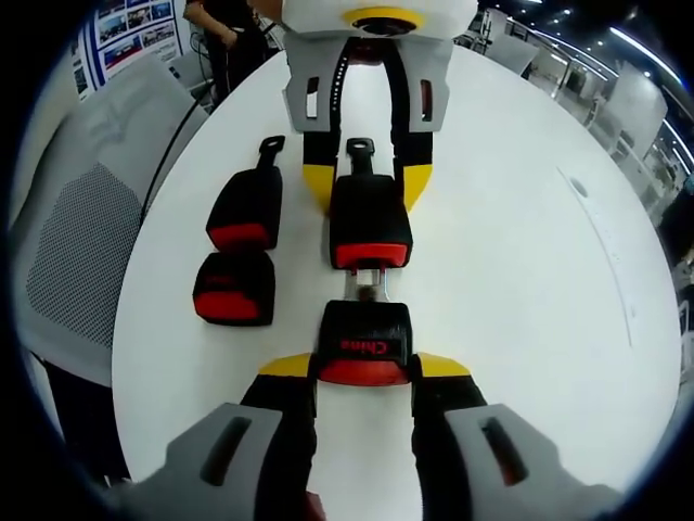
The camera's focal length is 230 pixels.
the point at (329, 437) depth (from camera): 106 mm
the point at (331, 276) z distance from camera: 157 mm
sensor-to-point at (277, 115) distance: 279 mm
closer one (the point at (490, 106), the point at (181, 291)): The point at (181, 291)
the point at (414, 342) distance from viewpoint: 135 mm
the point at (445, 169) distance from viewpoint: 216 mm
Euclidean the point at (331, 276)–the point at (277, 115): 273 mm
